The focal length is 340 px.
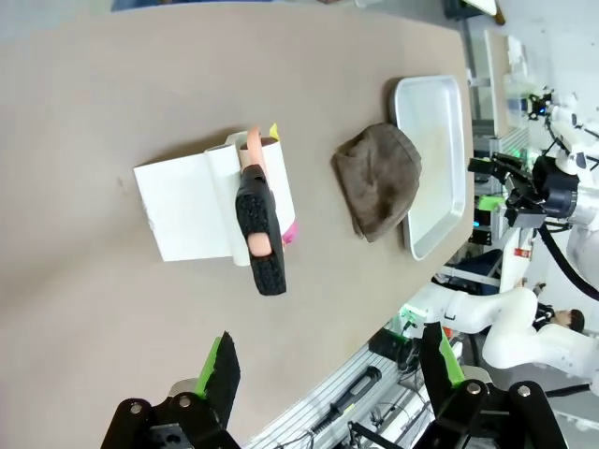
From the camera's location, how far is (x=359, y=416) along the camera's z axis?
0.905m

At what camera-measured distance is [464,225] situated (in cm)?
88.3

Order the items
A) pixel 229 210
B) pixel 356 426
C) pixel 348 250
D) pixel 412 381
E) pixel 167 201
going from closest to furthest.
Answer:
pixel 229 210, pixel 167 201, pixel 348 250, pixel 356 426, pixel 412 381

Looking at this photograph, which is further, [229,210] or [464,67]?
[464,67]

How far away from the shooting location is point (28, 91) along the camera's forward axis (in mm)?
214

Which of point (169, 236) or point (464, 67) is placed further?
point (464, 67)

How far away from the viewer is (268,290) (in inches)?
9.59

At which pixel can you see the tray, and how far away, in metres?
[435, 140], 0.689 metres

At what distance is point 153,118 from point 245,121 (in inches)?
4.39

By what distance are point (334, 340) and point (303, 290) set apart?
0.446 feet

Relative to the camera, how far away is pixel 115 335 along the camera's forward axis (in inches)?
12.22

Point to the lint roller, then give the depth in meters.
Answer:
(257, 225), 0.223 meters

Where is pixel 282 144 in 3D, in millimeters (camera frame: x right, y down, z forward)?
(-21, -108, 420)

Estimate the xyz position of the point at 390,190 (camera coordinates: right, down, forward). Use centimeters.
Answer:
(14.8, -6.3, 53.3)

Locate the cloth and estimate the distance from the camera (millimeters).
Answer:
[378,178], 527 millimeters

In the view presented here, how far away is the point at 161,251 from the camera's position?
1.084ft

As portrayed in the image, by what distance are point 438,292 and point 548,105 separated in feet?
4.309

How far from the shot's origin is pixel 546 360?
663 millimetres

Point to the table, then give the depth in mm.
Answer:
(93, 93), 258 mm

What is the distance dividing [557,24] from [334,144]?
3.273 m

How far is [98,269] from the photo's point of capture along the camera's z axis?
292 mm
